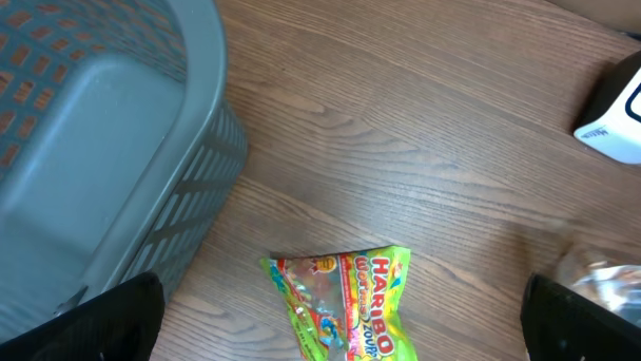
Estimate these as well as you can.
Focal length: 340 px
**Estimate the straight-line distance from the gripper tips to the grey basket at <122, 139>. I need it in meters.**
0.442 meters

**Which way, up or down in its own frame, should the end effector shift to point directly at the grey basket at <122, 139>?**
down

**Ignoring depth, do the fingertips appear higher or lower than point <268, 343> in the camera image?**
higher

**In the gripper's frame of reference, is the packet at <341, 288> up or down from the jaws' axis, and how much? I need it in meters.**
down by 0.216 meters

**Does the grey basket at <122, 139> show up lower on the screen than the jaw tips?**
no

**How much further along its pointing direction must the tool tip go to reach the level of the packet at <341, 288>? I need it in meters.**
0.220 meters

